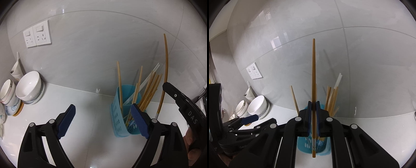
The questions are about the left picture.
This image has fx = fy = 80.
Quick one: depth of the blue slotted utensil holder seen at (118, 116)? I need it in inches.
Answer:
Roughly 9 inches.
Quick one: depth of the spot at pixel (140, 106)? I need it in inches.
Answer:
Roughly 9 inches.
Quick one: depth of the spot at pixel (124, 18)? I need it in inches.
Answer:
Roughly 5 inches.
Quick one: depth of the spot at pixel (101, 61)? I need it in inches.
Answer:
Roughly 10 inches.
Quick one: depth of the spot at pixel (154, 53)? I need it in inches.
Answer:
Roughly 7 inches.
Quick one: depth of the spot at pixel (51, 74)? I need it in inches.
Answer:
Roughly 13 inches.
